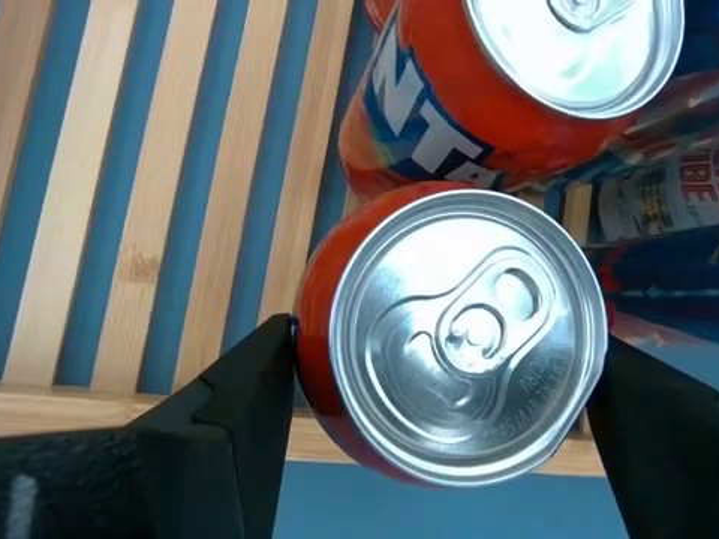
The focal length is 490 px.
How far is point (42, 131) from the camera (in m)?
0.169
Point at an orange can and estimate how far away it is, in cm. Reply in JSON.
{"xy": [505, 89], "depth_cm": 9.8}
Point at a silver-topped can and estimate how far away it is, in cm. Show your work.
Position in the image: (451, 315)
Endpoints: (298, 299), (599, 372)
Size in the image = √((599 − 298)² + (372 − 299)²) = 310 px
True size ≈ 5.7 cm
Distance = focal length × true size ÷ size in the image = 490 × 5.7 ÷ 310 = 9.0 cm
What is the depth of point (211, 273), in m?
0.182
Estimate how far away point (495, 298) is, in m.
0.087
